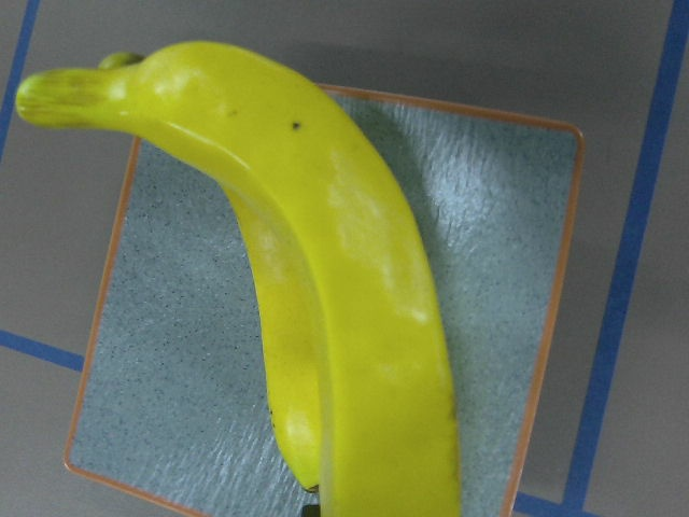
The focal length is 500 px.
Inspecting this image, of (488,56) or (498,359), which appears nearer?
(498,359)

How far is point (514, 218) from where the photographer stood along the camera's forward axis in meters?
0.210

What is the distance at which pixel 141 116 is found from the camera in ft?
0.508

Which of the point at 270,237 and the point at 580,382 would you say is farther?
the point at 580,382

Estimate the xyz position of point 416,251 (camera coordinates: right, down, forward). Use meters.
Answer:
(0.020, -0.003, 0.143)

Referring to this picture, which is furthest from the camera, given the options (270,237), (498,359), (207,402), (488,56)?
(488,56)

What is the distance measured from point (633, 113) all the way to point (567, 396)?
14.8cm

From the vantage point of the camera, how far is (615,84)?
0.256 m

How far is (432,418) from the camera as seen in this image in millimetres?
135

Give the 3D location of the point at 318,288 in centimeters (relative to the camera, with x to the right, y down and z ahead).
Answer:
(-0.7, 0.8, 13.6)

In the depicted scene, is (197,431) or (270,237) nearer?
(270,237)

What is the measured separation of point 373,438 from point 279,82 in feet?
0.339

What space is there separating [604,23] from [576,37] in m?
0.015

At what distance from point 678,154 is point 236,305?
230 millimetres

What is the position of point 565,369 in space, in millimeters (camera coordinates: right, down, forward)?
(113, 56, 254)

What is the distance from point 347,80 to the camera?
0.288 m

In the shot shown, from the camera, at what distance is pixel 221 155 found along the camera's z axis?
0.146 meters

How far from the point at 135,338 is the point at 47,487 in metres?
0.158

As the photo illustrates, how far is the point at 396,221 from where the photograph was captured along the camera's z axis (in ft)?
0.466

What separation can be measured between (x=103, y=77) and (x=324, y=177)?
8.1 cm

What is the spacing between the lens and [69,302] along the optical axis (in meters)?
0.323

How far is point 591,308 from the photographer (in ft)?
0.830

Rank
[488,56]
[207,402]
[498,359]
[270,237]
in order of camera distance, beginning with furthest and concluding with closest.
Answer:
[488,56]
[207,402]
[498,359]
[270,237]
